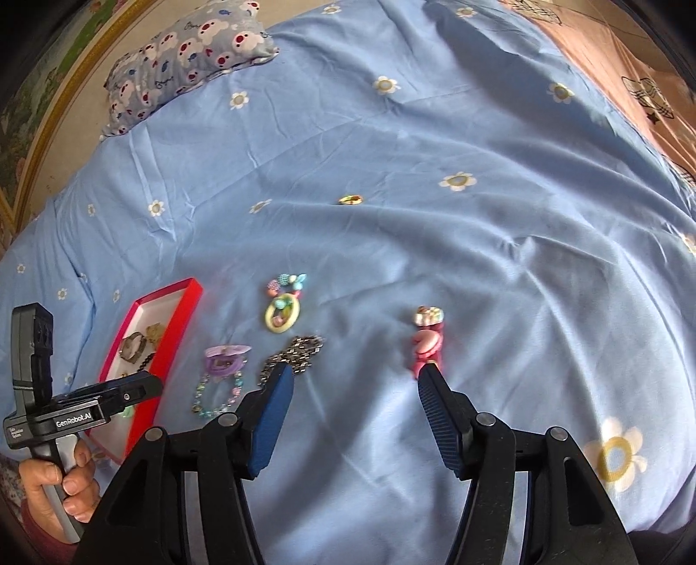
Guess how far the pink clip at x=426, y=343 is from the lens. 16 cm.
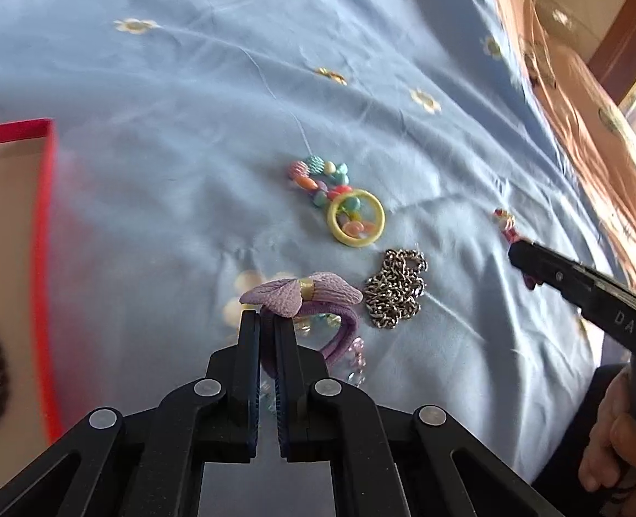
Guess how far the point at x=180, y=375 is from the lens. 14 cm.
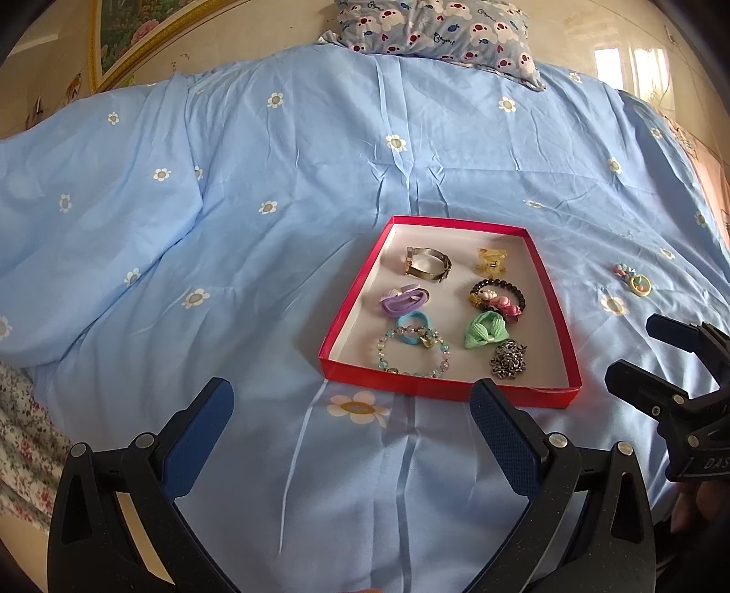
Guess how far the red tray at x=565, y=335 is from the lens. 20 cm.
